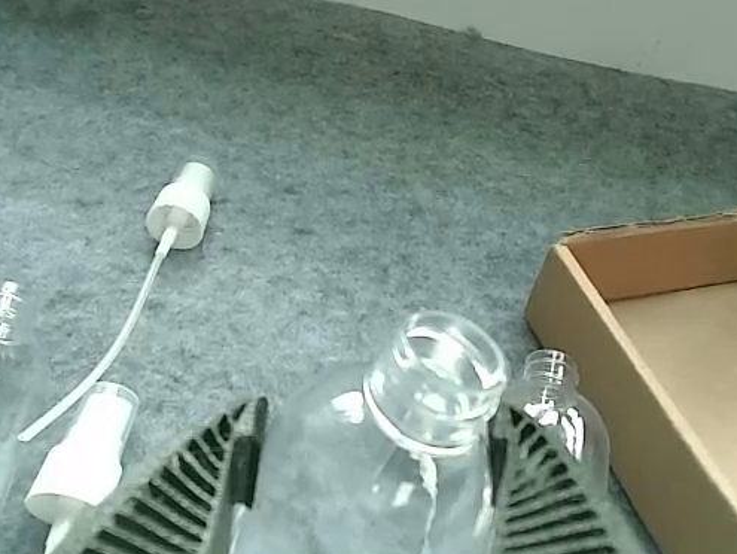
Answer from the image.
In this photo, of the point at (216, 538) and the point at (216, 283), the one closer to the camera is the point at (216, 538).
The point at (137, 256) and the point at (559, 61) differ in depth, and the closer of them is the point at (137, 256).
Of the pair the point at (492, 27) and the point at (84, 107), the one farther out is the point at (492, 27).
The point at (587, 304) has a depth from the camera of 9.2 inches.
Going straight from the point at (492, 27) to the point at (216, 538) covers 16.0 inches.
